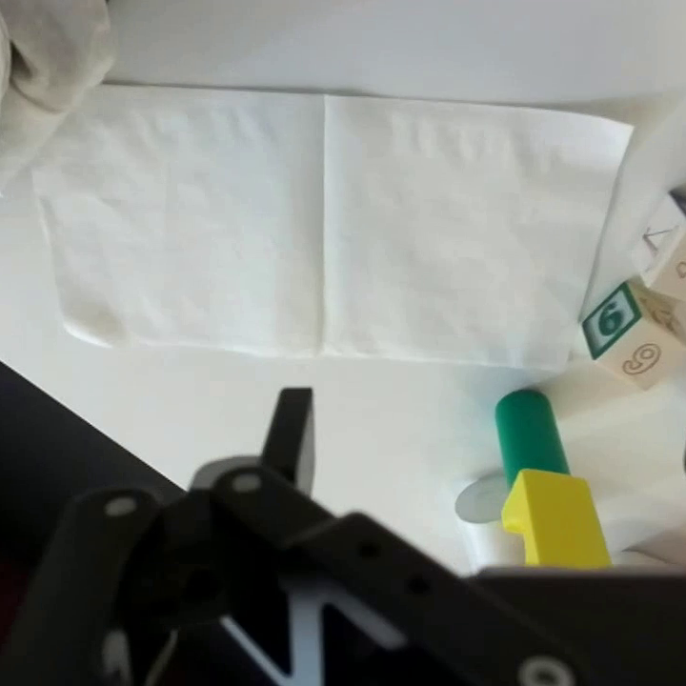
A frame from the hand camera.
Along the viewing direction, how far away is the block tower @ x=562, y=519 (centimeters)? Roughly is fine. ~28 centimeters
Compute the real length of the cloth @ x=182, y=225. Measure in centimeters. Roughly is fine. ~24 centimeters
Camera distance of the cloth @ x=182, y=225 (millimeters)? ~308 millimeters
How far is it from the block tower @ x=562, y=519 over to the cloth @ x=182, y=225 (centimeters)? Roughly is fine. ~20 centimeters
